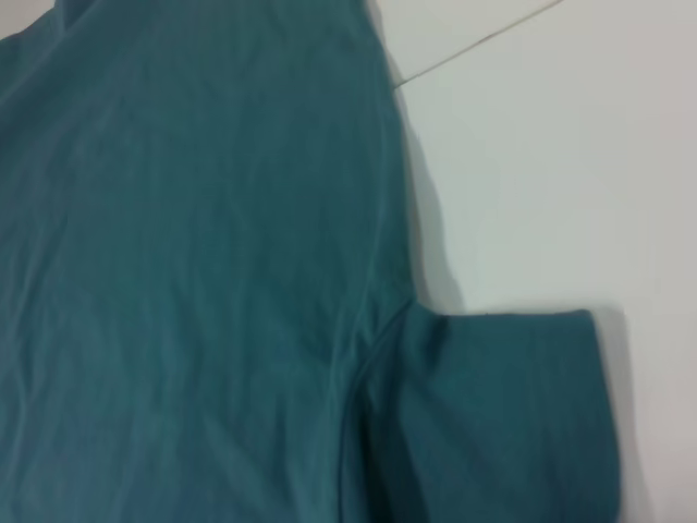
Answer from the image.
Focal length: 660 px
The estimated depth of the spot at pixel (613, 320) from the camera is 238 mm.
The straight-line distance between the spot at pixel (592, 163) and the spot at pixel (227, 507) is 204 mm.
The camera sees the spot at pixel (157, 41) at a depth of 469 mm.
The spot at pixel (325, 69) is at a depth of 369 mm.
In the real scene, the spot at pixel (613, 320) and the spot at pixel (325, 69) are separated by 214 mm, point to point.
